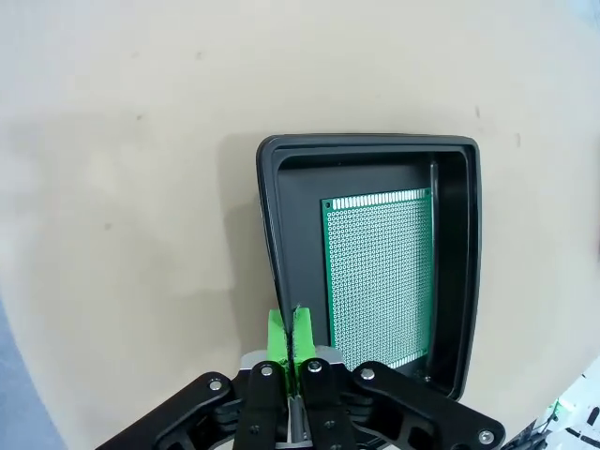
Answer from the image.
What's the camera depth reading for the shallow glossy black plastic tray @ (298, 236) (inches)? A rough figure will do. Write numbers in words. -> Six inches.
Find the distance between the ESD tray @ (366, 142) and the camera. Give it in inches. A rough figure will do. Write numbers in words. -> Six inches.
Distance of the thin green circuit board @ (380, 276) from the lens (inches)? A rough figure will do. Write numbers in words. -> Seven inches.
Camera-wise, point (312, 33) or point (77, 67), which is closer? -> Point (77, 67).
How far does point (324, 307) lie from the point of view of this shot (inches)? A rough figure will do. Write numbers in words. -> Seven inches.
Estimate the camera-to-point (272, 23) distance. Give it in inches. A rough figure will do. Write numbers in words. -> Six inches.
